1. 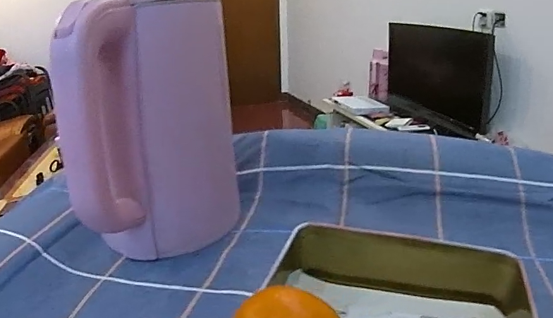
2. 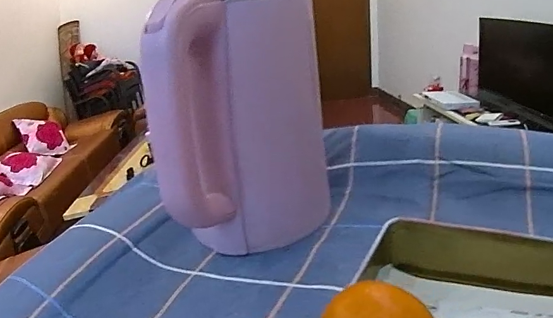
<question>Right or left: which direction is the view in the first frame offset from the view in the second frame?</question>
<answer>Right</answer>
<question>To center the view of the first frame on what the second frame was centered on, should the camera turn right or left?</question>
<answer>Left</answer>
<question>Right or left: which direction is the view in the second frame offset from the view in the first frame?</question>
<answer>Left</answer>
